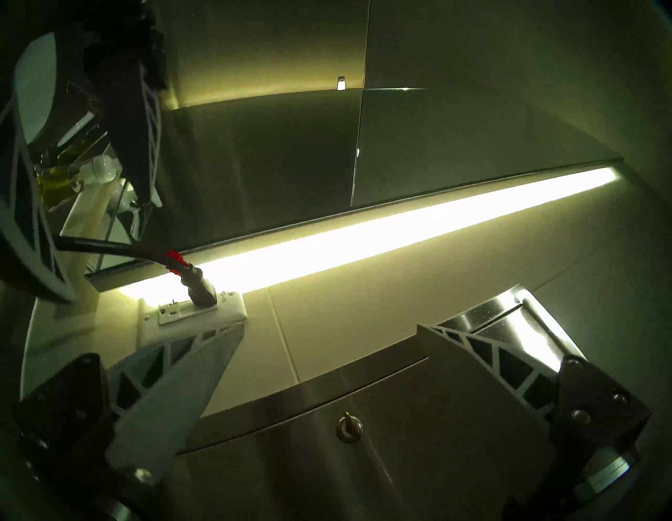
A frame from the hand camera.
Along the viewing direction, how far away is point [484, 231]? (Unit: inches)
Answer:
15.4 in.
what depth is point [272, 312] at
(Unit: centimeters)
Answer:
28.0 cm.
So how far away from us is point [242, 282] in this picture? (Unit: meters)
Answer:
0.306 m.
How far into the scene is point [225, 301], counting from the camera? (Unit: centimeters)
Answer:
28.1 cm.
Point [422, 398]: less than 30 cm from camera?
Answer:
Yes.
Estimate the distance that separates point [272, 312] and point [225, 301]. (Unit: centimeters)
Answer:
5.5 cm.
